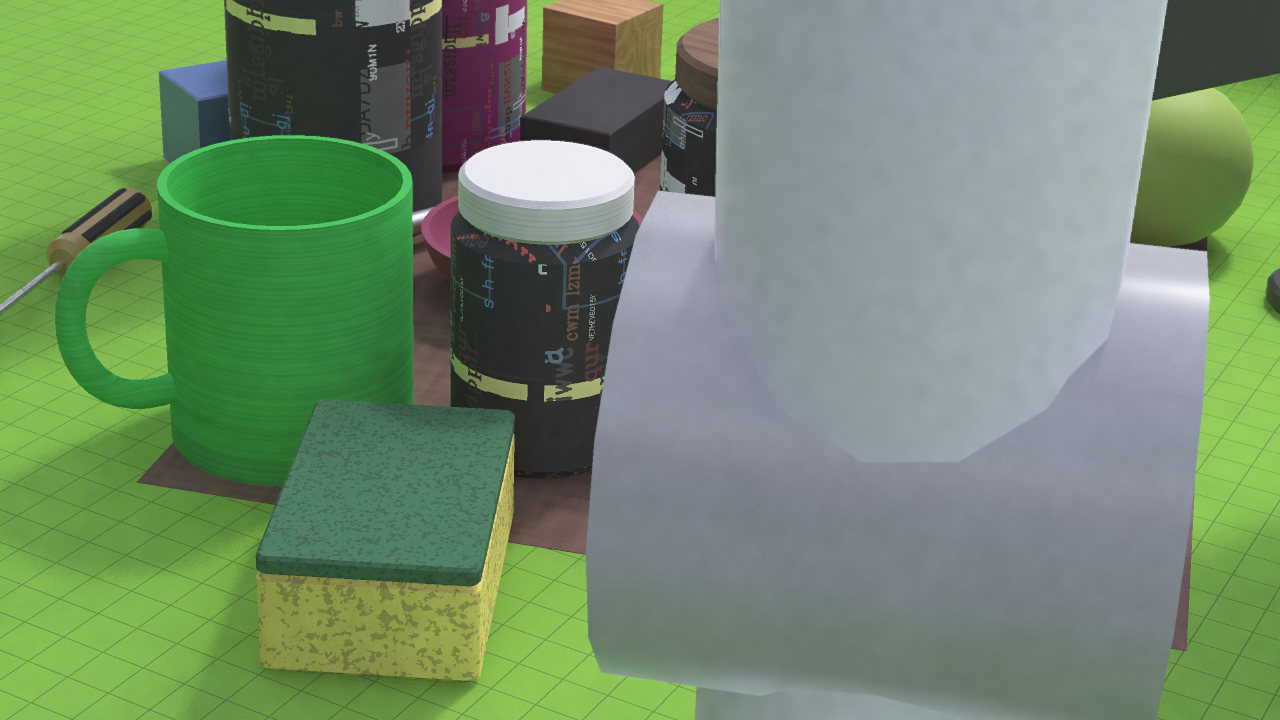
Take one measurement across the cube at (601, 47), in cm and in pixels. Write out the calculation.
Actual size: about 5.8 cm
Edges: (542, 47), (661, 47)
Apparent size = 661 - 542 = 119 px
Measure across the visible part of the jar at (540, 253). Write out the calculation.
Actual size: about 9.9 cm
Edges: (514, 435), (557, 141)
Apparent size = sqrt((557 - 514)^2 + (435 - 141)^2) = 297 px
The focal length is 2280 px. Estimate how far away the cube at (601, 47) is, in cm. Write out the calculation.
Depth = focal length * actual size / apparent size = 2280 * 5.8 / 119 = 111.1 cm
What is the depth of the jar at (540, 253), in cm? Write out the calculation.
Depth = focal length * actual size / apparent size = 2280 * 9.9 / 297 = 76.0 cm
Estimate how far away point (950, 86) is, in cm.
33.8
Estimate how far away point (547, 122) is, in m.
0.996
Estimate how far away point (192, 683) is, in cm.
65.5
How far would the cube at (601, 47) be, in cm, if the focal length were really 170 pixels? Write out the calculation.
Depth = focal length * actual size / apparent size = 170 * 5.8 / 119 = 8.3 cm
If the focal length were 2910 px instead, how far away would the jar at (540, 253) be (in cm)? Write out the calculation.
Depth = focal length * actual size / apparent size = 2910 * 9.9 / 297 = 97.0 cm
